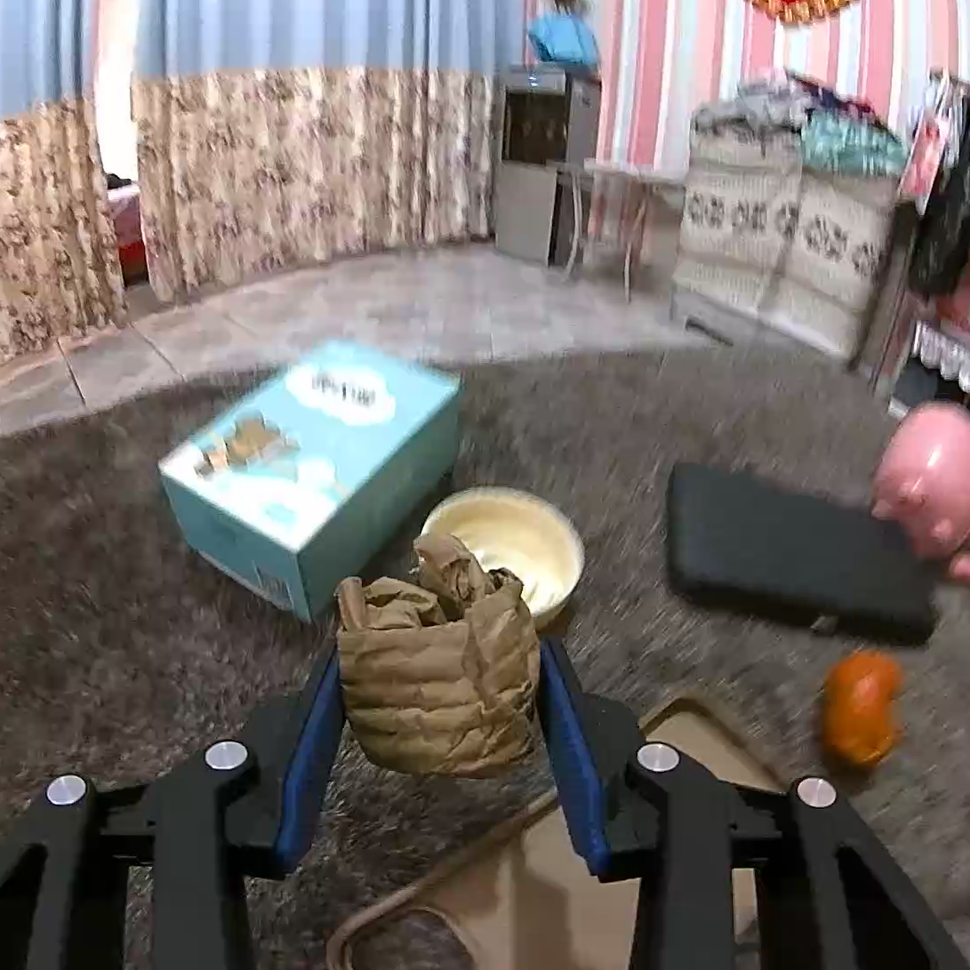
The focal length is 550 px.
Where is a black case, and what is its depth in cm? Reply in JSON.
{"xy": [749, 544], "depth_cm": 21.5}
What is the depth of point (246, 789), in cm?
7.2
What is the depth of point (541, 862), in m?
0.133
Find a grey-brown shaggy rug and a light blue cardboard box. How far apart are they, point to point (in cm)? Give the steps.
Grey-brown shaggy rug: pixel (37, 625), depth ≈ 17.7 cm
Light blue cardboard box: pixel (299, 480), depth ≈ 18.4 cm
Offset across the image ≈ 12.8 cm
Depth offset = 18.4 − 17.7 = 0.7 cm
Distance = √(offset across the image² + depth offset²) = √(12.8² + 0.7²) = 12.8 cm
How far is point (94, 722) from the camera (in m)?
0.153
